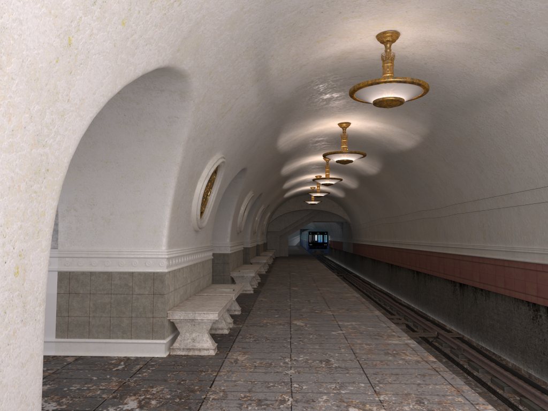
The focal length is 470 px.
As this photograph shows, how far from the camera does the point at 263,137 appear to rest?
924 centimetres

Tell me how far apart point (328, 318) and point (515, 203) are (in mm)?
3909

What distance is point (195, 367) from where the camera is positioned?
5.06m

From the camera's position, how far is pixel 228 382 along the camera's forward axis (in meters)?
4.55

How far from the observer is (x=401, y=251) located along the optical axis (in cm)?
1755

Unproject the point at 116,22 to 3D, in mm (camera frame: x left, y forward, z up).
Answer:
(938, 2835, 1092)

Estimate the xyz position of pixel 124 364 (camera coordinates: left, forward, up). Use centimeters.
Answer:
(162, 515, -173)

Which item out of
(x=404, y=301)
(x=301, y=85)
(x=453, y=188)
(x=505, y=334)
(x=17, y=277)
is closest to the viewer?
(x=17, y=277)

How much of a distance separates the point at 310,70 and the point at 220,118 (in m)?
1.71

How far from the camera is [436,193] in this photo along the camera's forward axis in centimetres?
1228

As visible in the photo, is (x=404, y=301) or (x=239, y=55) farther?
(x=404, y=301)

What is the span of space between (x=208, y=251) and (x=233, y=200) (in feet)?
9.92

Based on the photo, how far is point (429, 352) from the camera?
10453 millimetres

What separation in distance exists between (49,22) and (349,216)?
27.9 meters

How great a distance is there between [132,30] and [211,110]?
250 cm

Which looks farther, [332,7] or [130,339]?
[130,339]

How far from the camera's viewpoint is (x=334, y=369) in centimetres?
500

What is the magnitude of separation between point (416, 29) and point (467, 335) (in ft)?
26.3

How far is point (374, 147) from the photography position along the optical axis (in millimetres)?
12974

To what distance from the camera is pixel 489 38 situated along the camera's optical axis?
574cm

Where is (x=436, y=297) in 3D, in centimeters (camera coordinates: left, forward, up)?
(-467, 1361, -263)

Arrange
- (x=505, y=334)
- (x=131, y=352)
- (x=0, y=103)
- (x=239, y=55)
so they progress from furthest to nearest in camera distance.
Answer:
(x=505, y=334) → (x=131, y=352) → (x=239, y=55) → (x=0, y=103)

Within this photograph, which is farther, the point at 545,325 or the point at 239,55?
the point at 545,325
